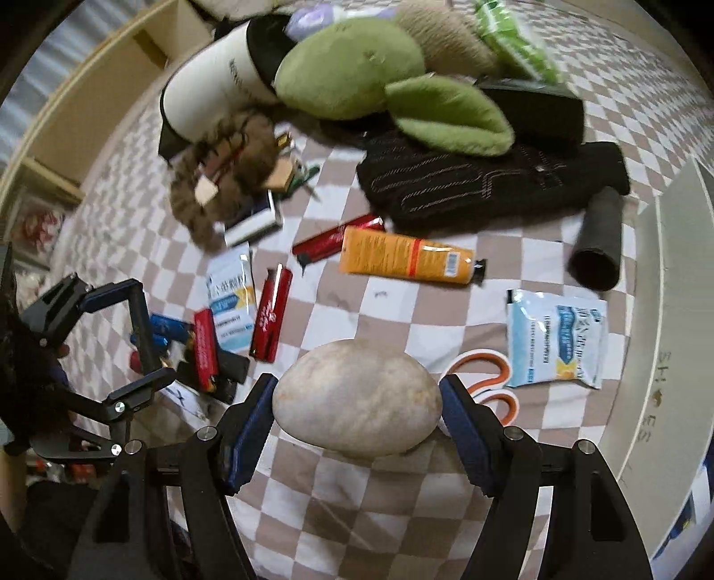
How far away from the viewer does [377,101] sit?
20.1 cm

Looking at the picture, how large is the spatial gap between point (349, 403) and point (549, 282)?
0.181 metres

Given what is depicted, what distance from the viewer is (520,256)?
187 mm

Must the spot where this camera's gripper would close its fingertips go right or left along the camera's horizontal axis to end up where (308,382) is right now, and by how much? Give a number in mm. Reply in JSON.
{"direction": "left", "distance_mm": 20}

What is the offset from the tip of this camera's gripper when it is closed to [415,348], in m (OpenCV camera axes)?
(0.039, -0.007, 0.063)

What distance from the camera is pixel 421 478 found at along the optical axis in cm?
16.7

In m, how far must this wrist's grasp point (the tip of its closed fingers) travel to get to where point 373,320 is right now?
0.081

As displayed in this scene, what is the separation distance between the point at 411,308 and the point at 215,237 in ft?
0.738

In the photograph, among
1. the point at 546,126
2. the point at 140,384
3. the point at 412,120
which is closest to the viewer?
the point at 140,384

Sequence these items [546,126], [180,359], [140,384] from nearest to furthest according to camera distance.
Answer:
[140,384] < [546,126] < [180,359]

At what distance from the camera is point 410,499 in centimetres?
16.3

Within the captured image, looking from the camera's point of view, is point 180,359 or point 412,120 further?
point 180,359

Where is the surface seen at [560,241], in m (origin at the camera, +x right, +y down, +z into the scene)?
(0.167, -0.055, 0.181)

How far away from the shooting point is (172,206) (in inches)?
9.16

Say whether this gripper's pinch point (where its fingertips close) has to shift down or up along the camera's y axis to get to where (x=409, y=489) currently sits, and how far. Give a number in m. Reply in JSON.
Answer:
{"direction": "down", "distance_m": 0.095}

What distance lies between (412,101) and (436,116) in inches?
0.99

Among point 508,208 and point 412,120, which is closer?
point 508,208

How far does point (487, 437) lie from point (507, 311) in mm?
134

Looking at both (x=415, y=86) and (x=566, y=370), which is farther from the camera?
(x=415, y=86)

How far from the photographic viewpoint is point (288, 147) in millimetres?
259

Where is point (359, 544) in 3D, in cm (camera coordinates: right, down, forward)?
(0.0, 18.4, 15.5)

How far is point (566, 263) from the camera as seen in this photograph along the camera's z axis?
17.6 centimetres

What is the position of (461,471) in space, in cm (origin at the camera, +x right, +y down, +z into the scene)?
(7.2, 11.7, 16.2)

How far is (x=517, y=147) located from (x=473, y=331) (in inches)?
6.46

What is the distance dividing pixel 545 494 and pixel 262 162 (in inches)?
14.95

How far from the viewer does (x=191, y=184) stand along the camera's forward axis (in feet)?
0.842

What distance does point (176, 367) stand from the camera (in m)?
0.229
